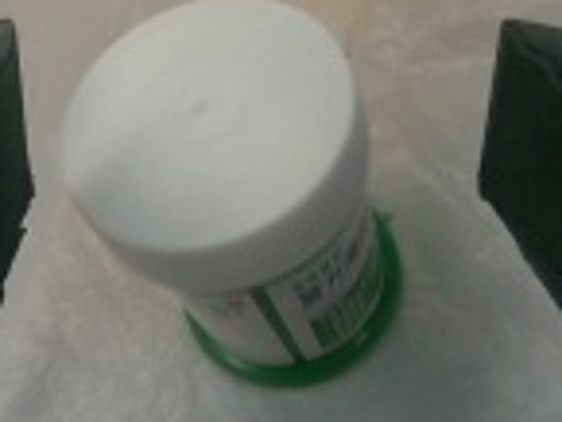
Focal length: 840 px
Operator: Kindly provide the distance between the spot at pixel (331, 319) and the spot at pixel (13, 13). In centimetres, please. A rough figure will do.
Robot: 13 cm
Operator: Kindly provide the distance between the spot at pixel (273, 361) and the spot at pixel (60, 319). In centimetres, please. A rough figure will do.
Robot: 5 cm
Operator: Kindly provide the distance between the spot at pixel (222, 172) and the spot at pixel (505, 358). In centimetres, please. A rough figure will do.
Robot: 6 cm
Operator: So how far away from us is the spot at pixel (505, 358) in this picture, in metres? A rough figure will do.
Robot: 0.14 m
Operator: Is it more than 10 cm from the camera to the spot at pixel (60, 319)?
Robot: yes
